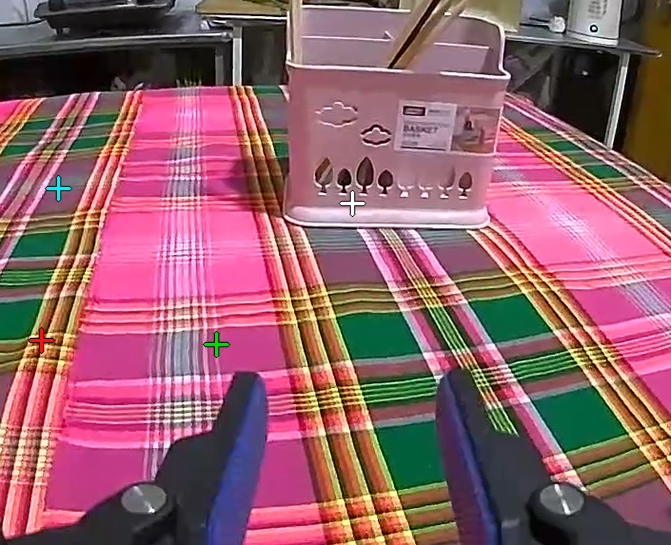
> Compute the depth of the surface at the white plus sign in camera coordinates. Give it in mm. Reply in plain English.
It's 389 mm away.
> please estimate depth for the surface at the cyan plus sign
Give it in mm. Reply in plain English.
About 420 mm from the camera.
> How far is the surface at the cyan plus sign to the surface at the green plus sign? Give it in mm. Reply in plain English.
approx 234 mm
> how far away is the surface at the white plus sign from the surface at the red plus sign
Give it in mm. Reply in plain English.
216 mm
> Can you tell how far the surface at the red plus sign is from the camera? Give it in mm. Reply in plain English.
I'd estimate 268 mm.
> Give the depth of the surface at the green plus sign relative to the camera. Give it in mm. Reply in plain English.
280 mm from the camera.
